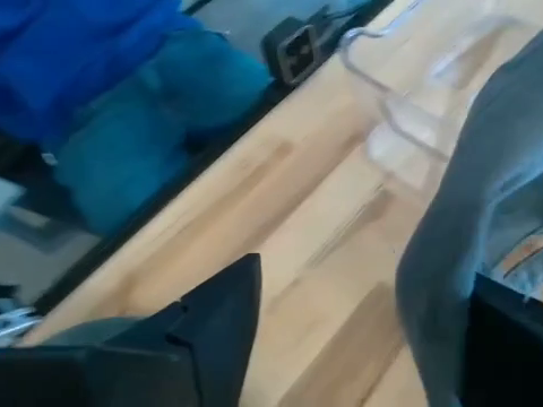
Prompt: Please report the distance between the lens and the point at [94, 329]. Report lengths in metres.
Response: 0.277 m from the camera.

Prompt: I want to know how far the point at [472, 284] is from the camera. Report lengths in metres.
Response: Approximately 0.077 m.

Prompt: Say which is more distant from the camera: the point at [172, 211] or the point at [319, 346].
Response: I think the point at [172, 211].

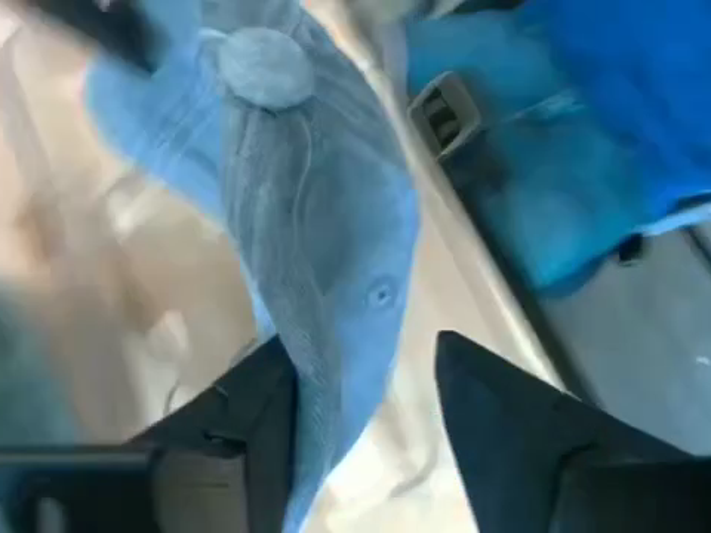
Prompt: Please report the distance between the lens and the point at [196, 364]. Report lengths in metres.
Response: 0.255 m from the camera.

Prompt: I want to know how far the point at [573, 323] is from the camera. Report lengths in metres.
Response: Approximately 1.385 m.

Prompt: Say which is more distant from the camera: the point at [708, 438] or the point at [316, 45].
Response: I think the point at [708, 438].

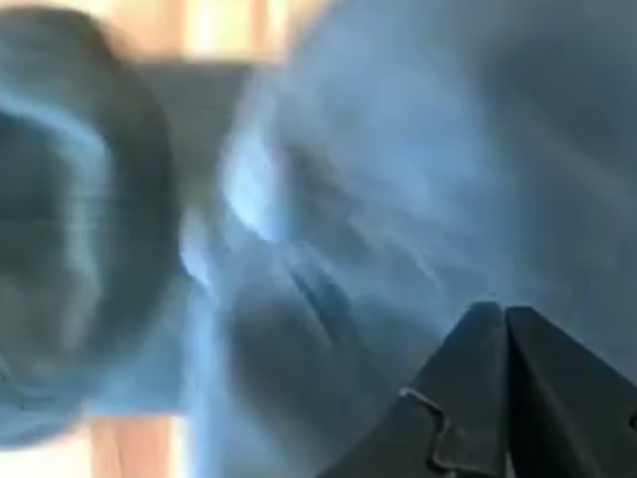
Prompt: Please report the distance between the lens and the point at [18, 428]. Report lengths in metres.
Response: 0.334 m from the camera.

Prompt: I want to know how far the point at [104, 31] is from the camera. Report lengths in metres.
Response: Approximately 0.381 m.

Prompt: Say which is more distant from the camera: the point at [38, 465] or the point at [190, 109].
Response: I think the point at [38, 465].

